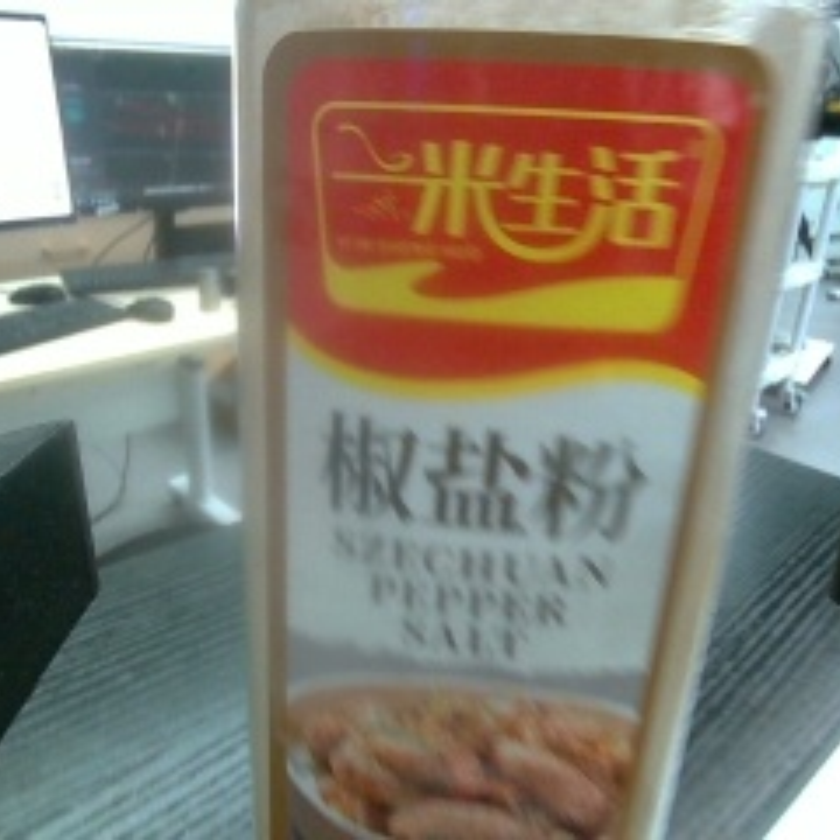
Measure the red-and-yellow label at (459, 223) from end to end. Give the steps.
Physical size ≈ 5.1 cm
Edge pixels: (288, 223), (733, 223)
Size in pixels = 733 - 288 = 445 px
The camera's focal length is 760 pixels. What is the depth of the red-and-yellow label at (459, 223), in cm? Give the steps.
Depth = focal length × physical size / size in pixels = 760 × 5.1 / 445 = 8.7 cm
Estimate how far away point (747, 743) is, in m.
0.48
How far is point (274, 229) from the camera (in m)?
0.09
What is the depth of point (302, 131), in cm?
8.9
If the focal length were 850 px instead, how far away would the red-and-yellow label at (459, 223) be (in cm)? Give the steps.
Depth = focal length × physical size / size in pixels = 850 × 5.1 / 445 = 9.7 cm
